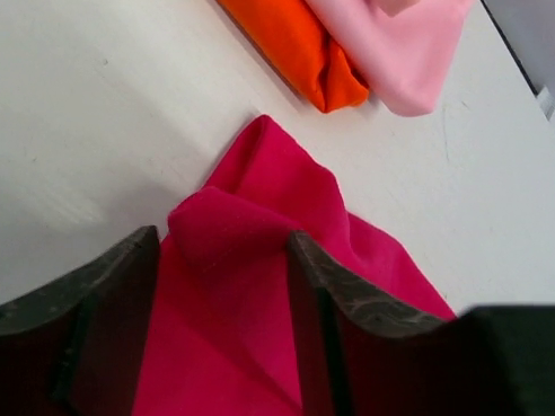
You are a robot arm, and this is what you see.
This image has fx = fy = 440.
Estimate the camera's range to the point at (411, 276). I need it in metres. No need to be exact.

0.25 metres from the camera.

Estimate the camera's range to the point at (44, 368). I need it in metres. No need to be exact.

0.06 metres from the camera.

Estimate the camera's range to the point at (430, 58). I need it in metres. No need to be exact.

0.23 metres from the camera.

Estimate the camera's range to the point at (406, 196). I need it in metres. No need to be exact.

0.27 metres from the camera.

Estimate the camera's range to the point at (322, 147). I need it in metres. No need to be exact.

0.23 metres from the camera.

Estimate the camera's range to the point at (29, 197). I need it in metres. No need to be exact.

0.14 metres from the camera.

